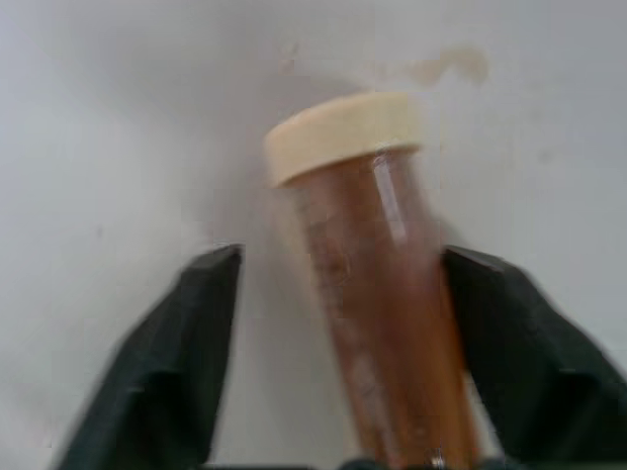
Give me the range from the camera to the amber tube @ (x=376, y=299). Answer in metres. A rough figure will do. Depth: 0.09 m.
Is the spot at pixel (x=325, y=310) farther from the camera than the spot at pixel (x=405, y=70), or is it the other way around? The more distant is the spot at pixel (x=405, y=70).
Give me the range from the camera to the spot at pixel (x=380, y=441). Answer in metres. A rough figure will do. About 0.09 m.
